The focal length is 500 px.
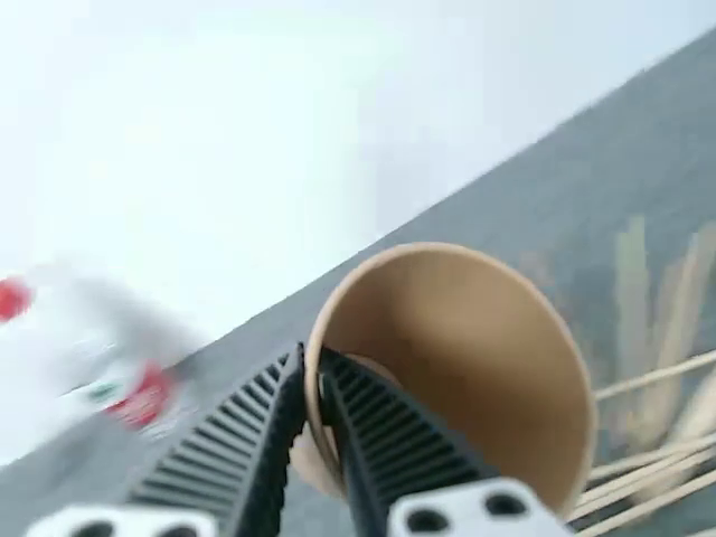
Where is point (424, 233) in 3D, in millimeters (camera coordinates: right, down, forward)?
(74, -39, 544)

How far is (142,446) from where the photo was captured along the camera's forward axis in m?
0.537

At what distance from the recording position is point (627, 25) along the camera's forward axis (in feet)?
1.561

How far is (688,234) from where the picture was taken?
0.422m

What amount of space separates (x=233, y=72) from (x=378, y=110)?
0.431ft

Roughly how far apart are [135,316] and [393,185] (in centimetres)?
30.2

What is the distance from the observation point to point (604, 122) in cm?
52.8

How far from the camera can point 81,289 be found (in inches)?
19.51

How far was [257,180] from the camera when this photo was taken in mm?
472

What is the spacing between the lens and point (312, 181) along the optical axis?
0.489m

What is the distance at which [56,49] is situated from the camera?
362 mm

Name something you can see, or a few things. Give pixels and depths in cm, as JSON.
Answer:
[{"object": "brown paper cup", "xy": [470, 358], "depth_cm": 17.5}]

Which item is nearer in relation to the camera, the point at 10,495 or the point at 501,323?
the point at 501,323

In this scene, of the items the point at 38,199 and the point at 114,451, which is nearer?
the point at 38,199

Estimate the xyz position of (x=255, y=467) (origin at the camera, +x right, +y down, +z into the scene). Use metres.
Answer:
(-0.017, 0.033, 0.086)

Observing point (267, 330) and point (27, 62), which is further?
point (267, 330)

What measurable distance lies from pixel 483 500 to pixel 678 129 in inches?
20.85

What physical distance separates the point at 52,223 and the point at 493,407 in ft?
1.398
